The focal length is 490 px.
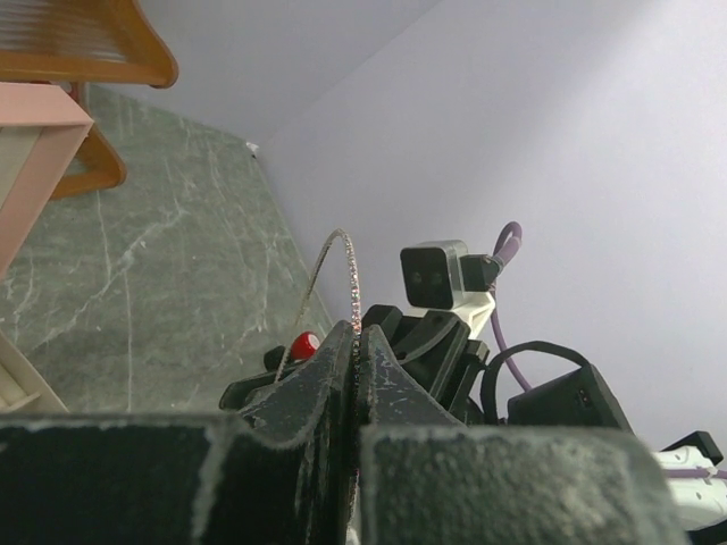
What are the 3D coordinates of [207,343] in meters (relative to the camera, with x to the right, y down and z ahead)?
(-0.191, 0.087, 0.608)

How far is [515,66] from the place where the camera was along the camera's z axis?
79.7 centimetres

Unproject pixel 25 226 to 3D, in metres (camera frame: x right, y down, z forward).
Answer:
(-0.209, -0.028, 0.308)

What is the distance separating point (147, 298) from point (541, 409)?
453 mm

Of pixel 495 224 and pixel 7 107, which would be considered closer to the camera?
pixel 7 107

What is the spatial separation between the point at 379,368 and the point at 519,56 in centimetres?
82.5

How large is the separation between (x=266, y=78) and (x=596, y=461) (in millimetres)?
892

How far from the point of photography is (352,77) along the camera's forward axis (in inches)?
36.53

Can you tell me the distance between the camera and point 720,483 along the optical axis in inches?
16.60

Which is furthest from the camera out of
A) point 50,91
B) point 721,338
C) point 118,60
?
point 721,338

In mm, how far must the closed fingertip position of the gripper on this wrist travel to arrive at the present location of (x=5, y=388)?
312

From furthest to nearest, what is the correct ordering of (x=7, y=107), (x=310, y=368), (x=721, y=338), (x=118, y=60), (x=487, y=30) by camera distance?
(x=487, y=30), (x=721, y=338), (x=118, y=60), (x=7, y=107), (x=310, y=368)

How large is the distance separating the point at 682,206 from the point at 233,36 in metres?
0.70

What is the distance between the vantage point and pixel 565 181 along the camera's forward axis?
76.2 cm

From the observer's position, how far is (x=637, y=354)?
0.72 metres

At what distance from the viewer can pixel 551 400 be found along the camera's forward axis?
0.961 ft

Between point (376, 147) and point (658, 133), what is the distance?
0.46 m

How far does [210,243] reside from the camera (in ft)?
2.35

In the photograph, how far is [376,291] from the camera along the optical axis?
90.6cm

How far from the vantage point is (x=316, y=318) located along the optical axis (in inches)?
33.66

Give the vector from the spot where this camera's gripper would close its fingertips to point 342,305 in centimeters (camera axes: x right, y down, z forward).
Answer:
(-3.8, 4.5, 78.3)

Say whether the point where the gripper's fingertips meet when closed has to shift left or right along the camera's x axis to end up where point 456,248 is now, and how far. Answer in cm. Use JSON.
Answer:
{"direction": "right", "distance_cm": 6.0}

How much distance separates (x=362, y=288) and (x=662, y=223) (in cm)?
50.1

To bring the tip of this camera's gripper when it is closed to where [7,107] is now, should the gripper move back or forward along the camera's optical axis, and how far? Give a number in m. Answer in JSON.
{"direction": "forward", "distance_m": 0.083}

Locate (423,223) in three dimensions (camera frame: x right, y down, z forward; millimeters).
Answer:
(107, -88, 871)

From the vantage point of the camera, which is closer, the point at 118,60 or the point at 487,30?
the point at 118,60
